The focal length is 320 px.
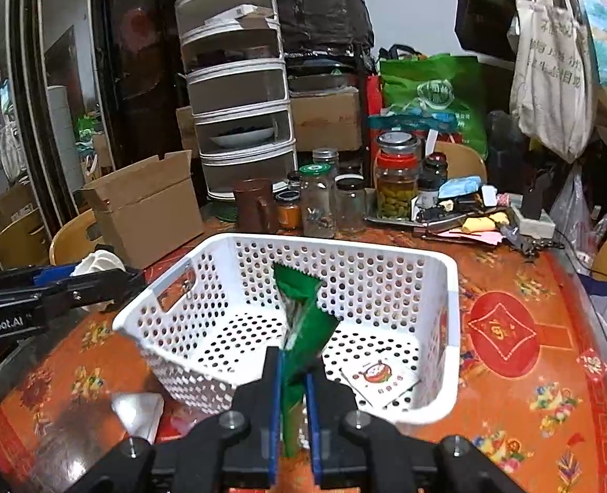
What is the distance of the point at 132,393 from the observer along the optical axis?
0.31 metres

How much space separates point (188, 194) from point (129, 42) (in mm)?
804

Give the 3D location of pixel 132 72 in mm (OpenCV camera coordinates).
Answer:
(-635, -679, 965)

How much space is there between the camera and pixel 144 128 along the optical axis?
109.0 cm

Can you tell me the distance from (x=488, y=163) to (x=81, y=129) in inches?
90.18

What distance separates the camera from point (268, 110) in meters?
0.67

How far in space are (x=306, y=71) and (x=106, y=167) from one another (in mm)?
1300

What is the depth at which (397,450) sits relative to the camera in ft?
0.20

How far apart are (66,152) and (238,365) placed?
1.38 m

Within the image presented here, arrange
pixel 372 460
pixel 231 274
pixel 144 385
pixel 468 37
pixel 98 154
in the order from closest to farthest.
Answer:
pixel 372 460, pixel 144 385, pixel 231 274, pixel 468 37, pixel 98 154

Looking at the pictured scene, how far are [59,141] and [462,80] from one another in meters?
1.63

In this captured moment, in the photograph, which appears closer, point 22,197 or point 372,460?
point 372,460

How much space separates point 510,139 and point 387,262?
969 millimetres

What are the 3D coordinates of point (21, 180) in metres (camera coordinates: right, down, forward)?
(-1.168, -0.310, 0.934)

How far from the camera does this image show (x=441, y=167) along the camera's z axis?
72.9 cm

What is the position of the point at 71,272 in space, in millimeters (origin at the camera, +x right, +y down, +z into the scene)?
(-167, 16, 188)

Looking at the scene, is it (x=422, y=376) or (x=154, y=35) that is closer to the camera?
(x=422, y=376)

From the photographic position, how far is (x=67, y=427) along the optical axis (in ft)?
0.92

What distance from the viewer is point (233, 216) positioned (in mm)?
770

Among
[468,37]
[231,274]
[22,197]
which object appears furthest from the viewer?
[22,197]

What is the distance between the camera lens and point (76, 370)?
1.220 ft

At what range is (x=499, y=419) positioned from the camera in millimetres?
260
